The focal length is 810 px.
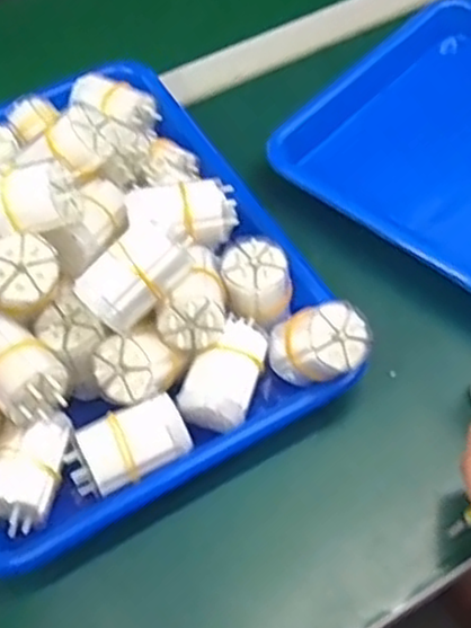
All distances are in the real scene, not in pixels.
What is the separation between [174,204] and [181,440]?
13.7cm

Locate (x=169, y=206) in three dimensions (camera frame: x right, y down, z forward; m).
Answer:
(-0.039, -0.064, 0.478)

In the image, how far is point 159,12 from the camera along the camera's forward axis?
1036mm

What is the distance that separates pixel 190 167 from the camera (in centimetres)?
55.7

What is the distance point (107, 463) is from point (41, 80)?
0.775 metres

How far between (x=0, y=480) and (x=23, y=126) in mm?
270

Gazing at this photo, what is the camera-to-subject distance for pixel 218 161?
567 millimetres

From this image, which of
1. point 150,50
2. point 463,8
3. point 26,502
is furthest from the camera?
point 150,50

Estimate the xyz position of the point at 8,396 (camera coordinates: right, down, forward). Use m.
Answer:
(-0.115, 0.041, 0.418)

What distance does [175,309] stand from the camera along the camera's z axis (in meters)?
0.444

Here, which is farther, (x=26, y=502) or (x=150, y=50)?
(x=150, y=50)

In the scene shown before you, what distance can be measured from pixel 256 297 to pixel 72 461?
13.6 cm

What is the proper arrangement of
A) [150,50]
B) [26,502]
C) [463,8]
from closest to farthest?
[26,502] < [463,8] < [150,50]

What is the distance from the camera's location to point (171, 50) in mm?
1064

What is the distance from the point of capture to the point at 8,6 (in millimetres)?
1027

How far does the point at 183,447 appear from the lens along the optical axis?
1.472 ft

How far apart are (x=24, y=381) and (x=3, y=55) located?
76.4 cm

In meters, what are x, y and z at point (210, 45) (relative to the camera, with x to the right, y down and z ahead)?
(-0.033, -0.353, 1.057)

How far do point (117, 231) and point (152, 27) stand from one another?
64.0 cm

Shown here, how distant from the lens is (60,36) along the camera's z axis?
3.457 feet

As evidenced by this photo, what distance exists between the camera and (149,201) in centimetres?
47.9
